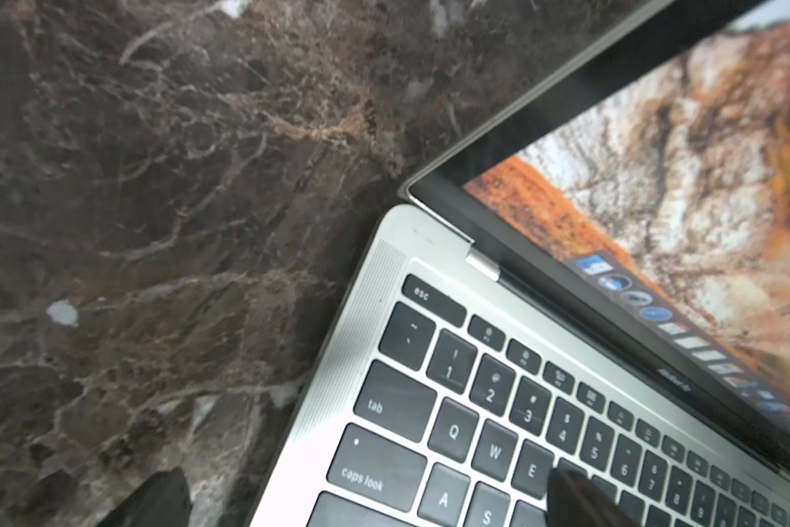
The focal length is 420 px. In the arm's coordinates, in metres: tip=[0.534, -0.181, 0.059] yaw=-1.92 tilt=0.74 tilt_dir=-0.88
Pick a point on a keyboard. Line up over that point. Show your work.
Keyboard: at (469, 413)
Spot straight below the gripper: (325, 452)
Offset right in the picture ≈ 0.051 m
Offset up in the picture ≈ 0.006 m
Picture right, in the arm's axes = (cos(yaw), sin(yaw)) = (cos(-1.92), sin(-1.92)) = (-0.342, -0.940)
Picture up, in the arm's axes = (-sin(yaw), cos(yaw)) = (0.940, -0.342)
Move = offset right * picture right + offset up * picture up = 0.051 * (-0.342, -0.940) + 0.006 * (0.940, -0.342) = (-0.012, -0.050) m
New position = tip + move = (0.534, -0.181) + (-0.012, -0.050) = (0.522, -0.231) m
Length of the move = sqrt((-0.012)^2 + (-0.050)^2) = 0.051 m
Lined up already (within 0.02 m)? 0.051 >= 0.02, so no
